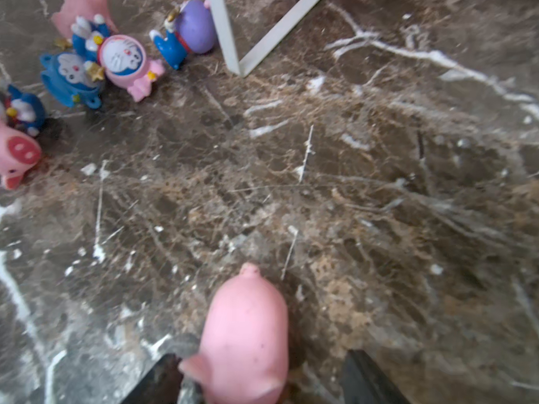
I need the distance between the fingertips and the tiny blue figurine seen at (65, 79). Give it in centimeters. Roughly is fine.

19 centimeters

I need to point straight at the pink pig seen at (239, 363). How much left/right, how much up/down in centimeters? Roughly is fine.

Left: 1 centimeter; up: 1 centimeter

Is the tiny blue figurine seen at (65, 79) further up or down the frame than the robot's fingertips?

Up

